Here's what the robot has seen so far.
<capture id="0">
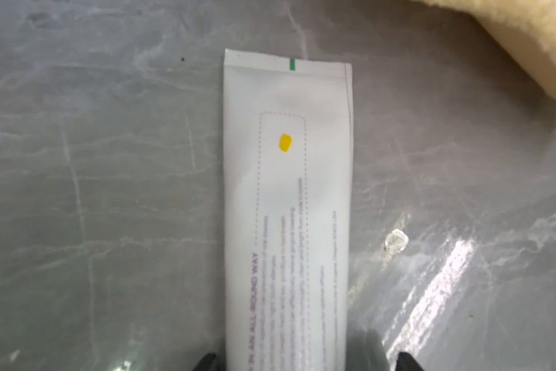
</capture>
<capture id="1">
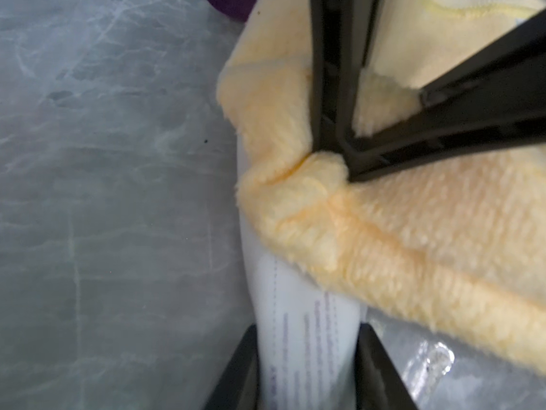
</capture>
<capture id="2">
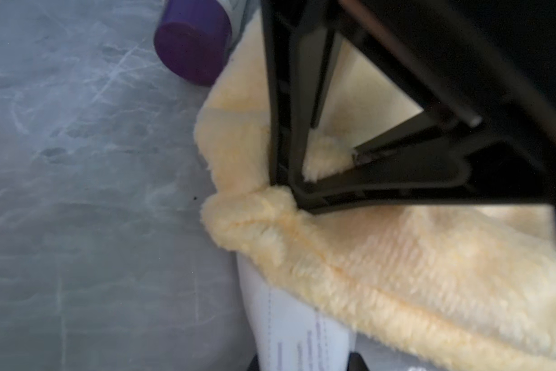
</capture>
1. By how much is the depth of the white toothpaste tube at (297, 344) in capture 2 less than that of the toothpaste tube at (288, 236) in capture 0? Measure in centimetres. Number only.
2.1
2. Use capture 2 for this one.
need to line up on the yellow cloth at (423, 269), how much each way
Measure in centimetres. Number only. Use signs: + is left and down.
-3.1, -3.4
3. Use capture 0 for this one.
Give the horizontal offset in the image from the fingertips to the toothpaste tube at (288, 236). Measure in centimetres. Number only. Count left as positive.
+0.8
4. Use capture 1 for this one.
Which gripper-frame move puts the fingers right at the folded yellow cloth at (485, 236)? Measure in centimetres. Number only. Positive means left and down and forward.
-4.0, -3.9, -0.3
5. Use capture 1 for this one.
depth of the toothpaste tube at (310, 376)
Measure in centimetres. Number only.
8.1
